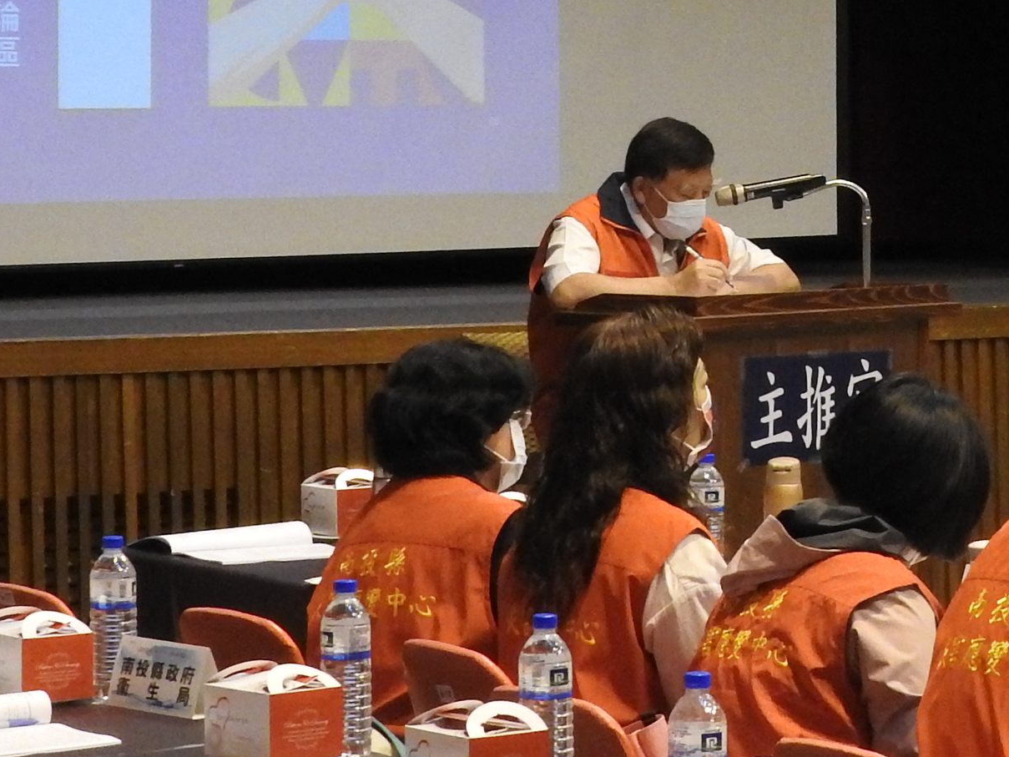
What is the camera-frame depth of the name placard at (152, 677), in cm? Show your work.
Edge pixels: (117, 659), (216, 676)
True size across the view ≈ 13.8 cm
Apparent size = √((216 - 117)² + (676 - 659)²) = 100 px
Focal length ≈ 4340 px
Distance = focal length × true size / apparent size = 4340 × 13.8 / 100 = 598.9 cm
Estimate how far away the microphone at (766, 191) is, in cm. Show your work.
Edge pixels: (713, 196), (834, 181)
True size across the view ≈ 25.8 cm
Apparent size = √((834 - 713)² + (196 - 181)²) = 122 px
Distance = focal length × true size / apparent size = 4340 × 25.8 / 122 = 917.8 cm
